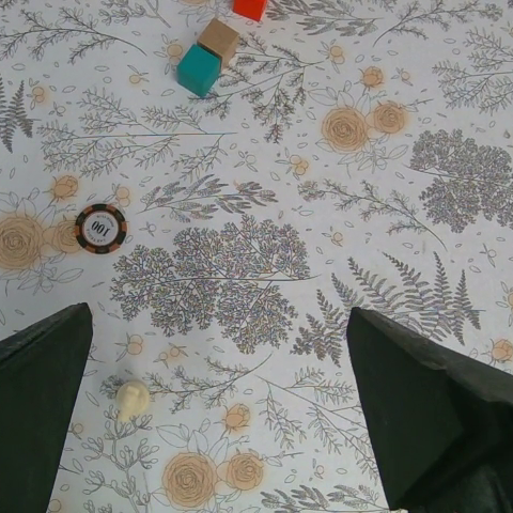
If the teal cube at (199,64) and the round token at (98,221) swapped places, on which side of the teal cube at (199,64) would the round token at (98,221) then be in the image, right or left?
Right
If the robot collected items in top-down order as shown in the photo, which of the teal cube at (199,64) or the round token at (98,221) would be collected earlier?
The teal cube
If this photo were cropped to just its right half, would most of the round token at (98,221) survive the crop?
No
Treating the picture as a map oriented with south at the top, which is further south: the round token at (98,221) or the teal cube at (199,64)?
The teal cube
